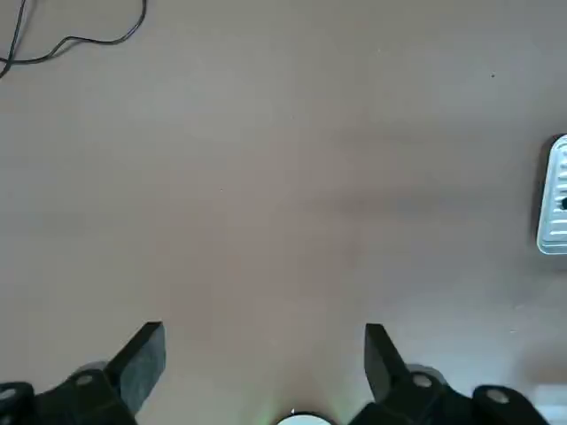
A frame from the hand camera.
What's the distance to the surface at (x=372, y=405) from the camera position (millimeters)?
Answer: roughly 80 millimeters
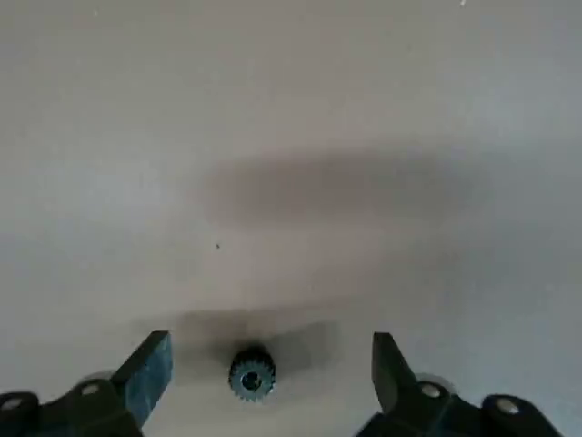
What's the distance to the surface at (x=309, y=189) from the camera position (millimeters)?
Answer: roughly 164 millimeters
